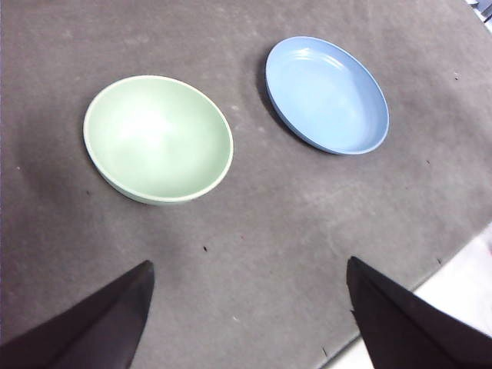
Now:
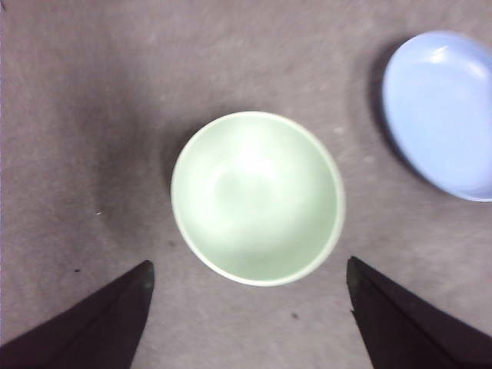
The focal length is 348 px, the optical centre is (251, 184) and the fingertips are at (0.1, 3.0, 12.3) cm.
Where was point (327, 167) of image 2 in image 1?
[222, 119]
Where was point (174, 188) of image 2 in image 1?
[87, 137]
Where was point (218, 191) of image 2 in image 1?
[127, 145]
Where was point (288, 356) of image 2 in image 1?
[201, 280]
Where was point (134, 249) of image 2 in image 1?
[53, 198]
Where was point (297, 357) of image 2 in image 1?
[210, 281]
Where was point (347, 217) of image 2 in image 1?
[246, 172]
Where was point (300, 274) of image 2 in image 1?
[198, 193]
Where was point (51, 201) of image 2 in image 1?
out of view
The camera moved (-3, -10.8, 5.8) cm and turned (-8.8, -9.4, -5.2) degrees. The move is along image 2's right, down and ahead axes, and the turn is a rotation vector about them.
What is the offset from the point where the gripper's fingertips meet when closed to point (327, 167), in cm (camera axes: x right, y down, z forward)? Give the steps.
In image 1: (222, 119)
Lens distortion: small
Without the rotation = (222, 119) rotated by (8.8, 9.4, 5.2) degrees = (288, 62)
Parallax in y = 62 − 167 = -105 px
Pixels from centre = 62 − 184 = -122 px
Depth = (focal length × move down − pixels from centre × move ahead) ÷ parallax = (348 × (-10.8) − (-122) × 5.8) ÷ (-105) = (-3758.4 − (-707.6)) ÷ (-105) = -3050.8 ÷ (-105) = 29.1 cm
Right of the camera = (x − centre x) × depth ÷ focal length = (327 − 251) × 29.1 ÷ 348 = 6.4 cm
Down from the camera = (y − centre y) × depth ÷ focal length = (167 − 184) × 29.1 ÷ 348 = -1.4 cm
Offset = (right, down, depth) − fingertips = (6.4, -1.4, 29.1) − (0.1, 3.0, 12.3) = (6.3, -4.4, 16.8) cm
Would the fingertips close on that exact spot? no
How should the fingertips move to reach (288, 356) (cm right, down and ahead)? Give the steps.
In image 1: (201, 280)
Lens distortion: small
Without the rotation = (201, 280) rotated by (8.8, 9.4, 5.2) degrees = (253, 221)
Parallax in y = 221 − 356 = -135 px
Pixels from centre = 221 − 184 = 37 px
Depth = (focal length × move down − pixels from centre × move ahead) ÷ parallax = (348 × (-10.8) − 37 × 5.8) ÷ (-135) = (-3758.4 − 214.6) ÷ (-135) = -3973 ÷ (-135) = 29.4 cm
Right of the camera ≈ 3.1 cm
Down from the camera ≈ 14.4 cm
Offset = (right, down, depth) − fingertips = (3.1, 14.4, 29.4) − (0.1, 3.0, 12.3) = (3.0, 11.4, 17.1) cm
Would the fingertips close on that exact spot? no
